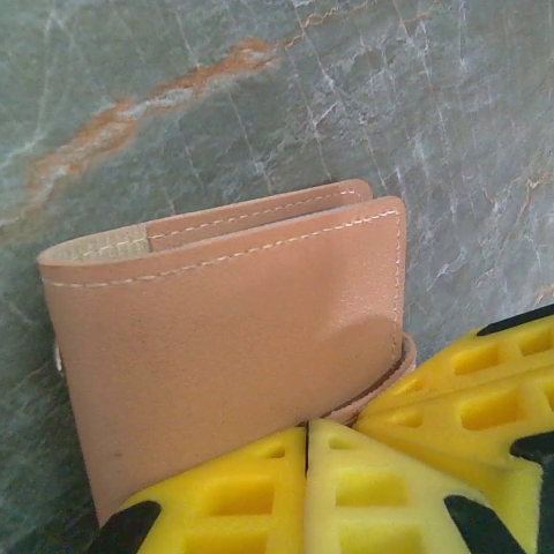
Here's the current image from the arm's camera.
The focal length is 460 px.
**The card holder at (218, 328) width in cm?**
4.3

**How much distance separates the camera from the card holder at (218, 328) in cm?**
7.2

